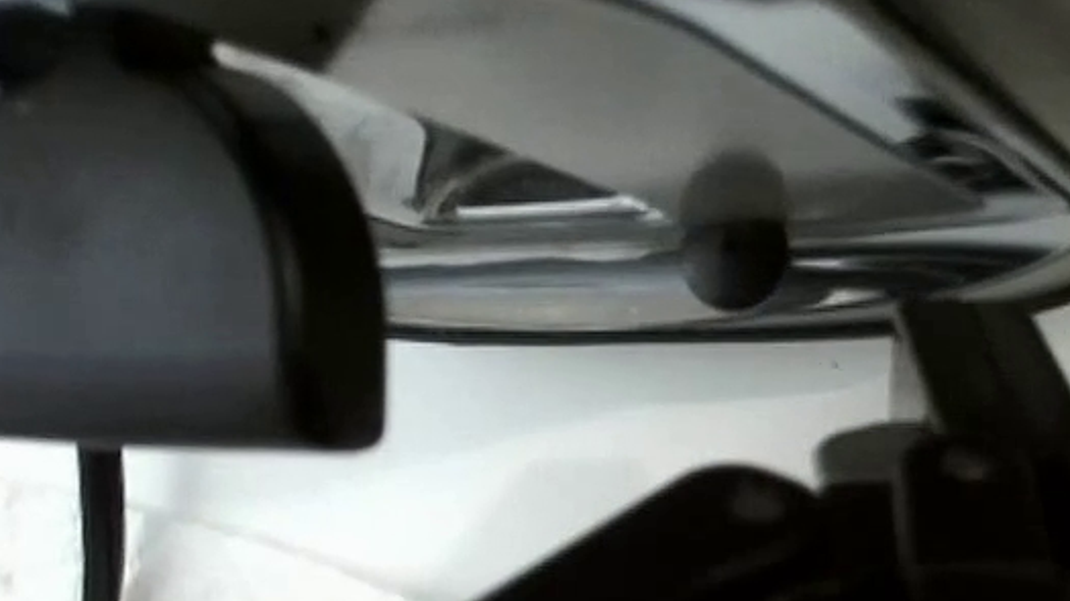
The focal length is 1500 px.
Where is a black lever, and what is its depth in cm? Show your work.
Position in the image: (131, 274)
Edge pixels: (145, 68), (145, 445)
Size in the image = 445 - 68 = 377 px
True size: about 2.8 cm
Distance from the camera = focal length * true size / size in the image = 1500 * 2.8 / 377 = 11.1 cm
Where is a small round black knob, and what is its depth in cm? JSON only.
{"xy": [736, 255], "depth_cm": 17.9}
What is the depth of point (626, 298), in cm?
19.9
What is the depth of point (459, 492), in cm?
25.3
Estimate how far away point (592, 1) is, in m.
0.092
